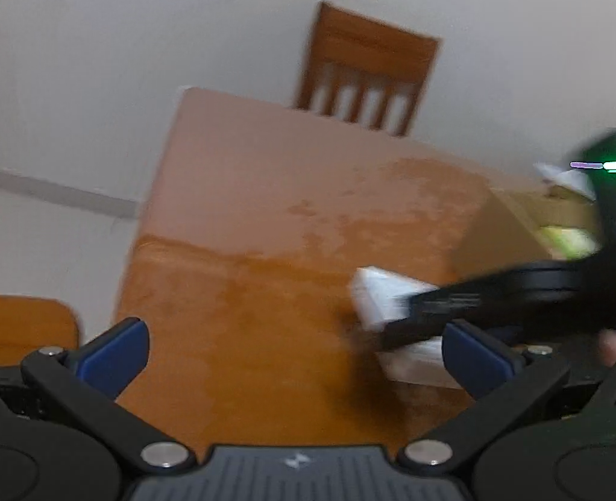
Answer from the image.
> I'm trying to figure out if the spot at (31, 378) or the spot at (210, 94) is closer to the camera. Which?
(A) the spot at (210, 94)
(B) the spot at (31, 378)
(B)
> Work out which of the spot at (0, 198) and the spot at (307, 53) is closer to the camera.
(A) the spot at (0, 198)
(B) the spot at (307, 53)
(B)
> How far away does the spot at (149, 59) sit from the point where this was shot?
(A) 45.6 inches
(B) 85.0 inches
(A)
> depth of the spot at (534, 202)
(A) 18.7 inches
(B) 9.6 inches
(A)
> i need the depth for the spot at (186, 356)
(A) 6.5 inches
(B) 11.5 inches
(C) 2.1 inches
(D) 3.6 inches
(B)
